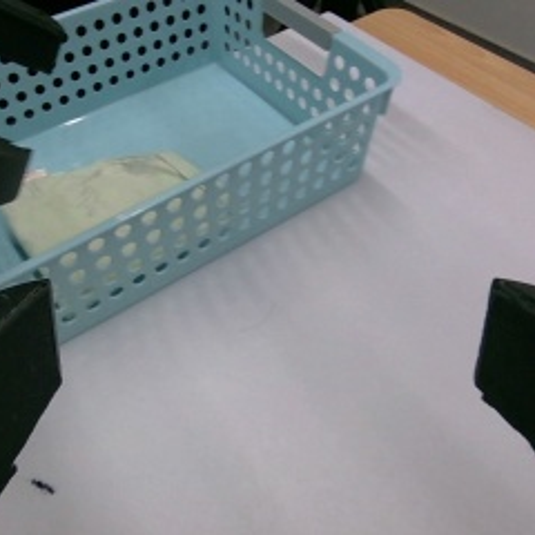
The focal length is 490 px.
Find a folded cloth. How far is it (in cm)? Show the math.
Pixel: (92, 192)
Opposite edges: (15, 224), (160, 151)
Apparent size = √((160 − 15)² + (224 − 151)²) = 162 px
Physical size ≈ 11.1 cm
Distance = focal length × physical size ÷ apparent size = 490 × 11.1 ÷ 162 = 33.6 cm
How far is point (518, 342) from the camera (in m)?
0.084
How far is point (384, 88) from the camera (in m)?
0.278
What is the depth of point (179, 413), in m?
0.257
